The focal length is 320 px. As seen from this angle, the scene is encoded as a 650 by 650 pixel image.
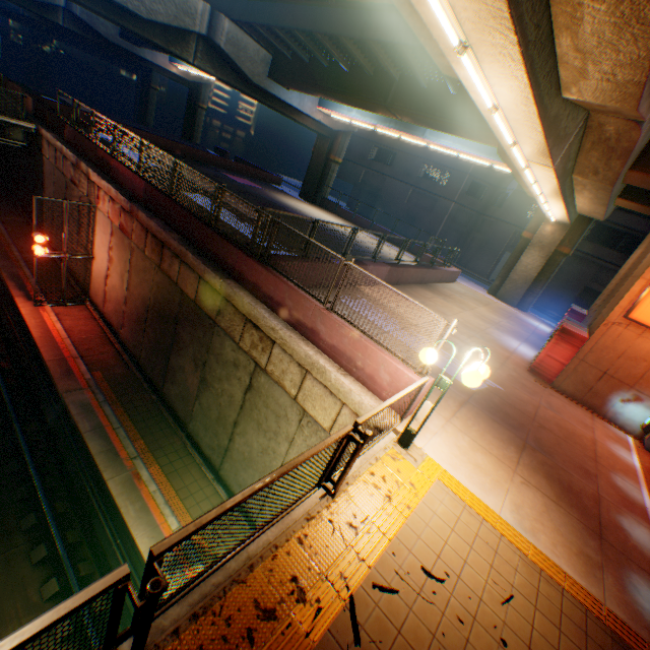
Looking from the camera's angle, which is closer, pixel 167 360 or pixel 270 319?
pixel 270 319

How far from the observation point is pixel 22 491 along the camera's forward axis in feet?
31.0

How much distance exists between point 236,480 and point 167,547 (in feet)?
28.6

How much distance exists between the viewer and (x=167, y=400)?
40.7ft

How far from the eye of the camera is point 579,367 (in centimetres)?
1102

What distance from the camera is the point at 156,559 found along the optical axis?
218cm

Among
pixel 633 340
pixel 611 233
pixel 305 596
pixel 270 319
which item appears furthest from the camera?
pixel 611 233

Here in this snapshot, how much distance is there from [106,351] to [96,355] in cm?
42

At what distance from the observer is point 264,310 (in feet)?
27.3

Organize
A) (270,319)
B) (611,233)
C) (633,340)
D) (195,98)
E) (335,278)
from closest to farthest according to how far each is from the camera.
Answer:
(335,278)
(270,319)
(633,340)
(611,233)
(195,98)

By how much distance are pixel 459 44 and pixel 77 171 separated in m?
17.5

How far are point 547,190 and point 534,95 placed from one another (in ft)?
29.9

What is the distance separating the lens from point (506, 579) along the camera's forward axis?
14.0 ft

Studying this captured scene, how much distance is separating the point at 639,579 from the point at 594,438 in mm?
4874

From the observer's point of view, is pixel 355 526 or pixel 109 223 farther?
pixel 109 223

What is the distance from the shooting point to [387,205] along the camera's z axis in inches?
1610

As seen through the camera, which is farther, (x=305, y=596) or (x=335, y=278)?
(x=335, y=278)

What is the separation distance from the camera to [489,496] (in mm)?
5512

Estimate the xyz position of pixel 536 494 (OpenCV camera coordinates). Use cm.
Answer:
(393, 314, 603)

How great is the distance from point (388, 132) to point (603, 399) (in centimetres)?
2227

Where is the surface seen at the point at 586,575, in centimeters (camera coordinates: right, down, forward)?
(387, 370, 481)

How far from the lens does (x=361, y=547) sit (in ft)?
12.8

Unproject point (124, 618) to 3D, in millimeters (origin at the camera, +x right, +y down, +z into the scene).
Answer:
(-5053, 7382, 8188)
